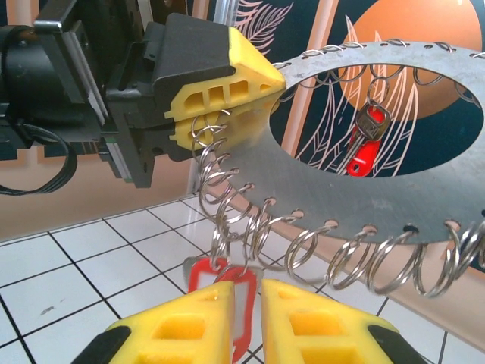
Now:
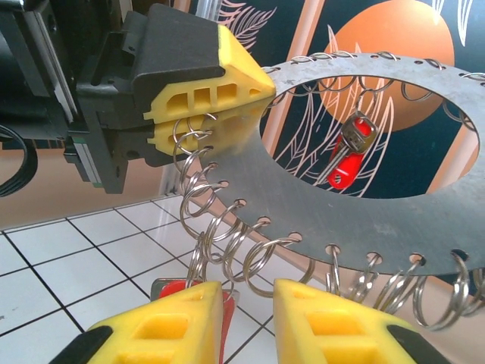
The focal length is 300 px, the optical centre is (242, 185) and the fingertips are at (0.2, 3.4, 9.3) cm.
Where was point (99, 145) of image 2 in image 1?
[128, 144]
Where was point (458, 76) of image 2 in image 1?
[468, 57]
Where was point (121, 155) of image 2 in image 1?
[147, 152]
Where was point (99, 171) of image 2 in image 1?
[129, 167]
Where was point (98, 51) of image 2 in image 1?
[124, 60]
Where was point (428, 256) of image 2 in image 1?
[421, 227]
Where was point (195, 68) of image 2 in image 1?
[207, 69]
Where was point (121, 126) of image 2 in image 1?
[146, 125]
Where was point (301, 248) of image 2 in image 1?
[302, 223]
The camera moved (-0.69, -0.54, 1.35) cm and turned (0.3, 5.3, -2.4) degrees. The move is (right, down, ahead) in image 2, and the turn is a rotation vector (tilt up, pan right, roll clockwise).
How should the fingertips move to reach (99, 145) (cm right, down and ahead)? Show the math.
Same point in image 1: (128, 144)
Lens distortion: small
With the camera's turn undone = (128, 144) rotated by (-0.3, -5.3, 2.4) degrees = (97, 138)
Disparity in y = 138 - 145 = -7 px, too small to triangulate
Depth ≈ 13.2 cm
Right of the camera = (x - centre x) × depth / focal length = (99 - 242) × 13.2 / 300 = -6.3 cm
Down from the camera = (y - centre y) × depth / focal length = (145 - 185) × 13.2 / 300 = -1.8 cm
From the fingertips = (right, down, depth) - fingertips = (-6.3, -1.8, 13.2) - (0.2, 3.4, 9.3) = (-6.5, -5.2, 3.9) cm
If I closed now, would that point be between the fingertips? no
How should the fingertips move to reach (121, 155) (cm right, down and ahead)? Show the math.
Same point in image 1: (147, 152)
Lens distortion: small
With the camera's turn undone = (147, 152) rotated by (-0.3, -5.3, 2.4) degrees = (117, 148)
Disparity in y = 148 - 155 = -7 px, too small to triangulate
Depth ≈ 14.9 cm
Right of the camera = (x - centre x) × depth / focal length = (121 - 242) × 14.9 / 300 = -6.0 cm
Down from the camera = (y - centre y) × depth / focal length = (155 - 185) × 14.9 / 300 = -1.5 cm
From the fingertips = (right, down, depth) - fingertips = (-6.0, -1.5, 14.9) - (0.2, 3.4, 9.3) = (-6.2, -4.9, 5.6) cm
If I closed now, would that point be between the fingertips? no
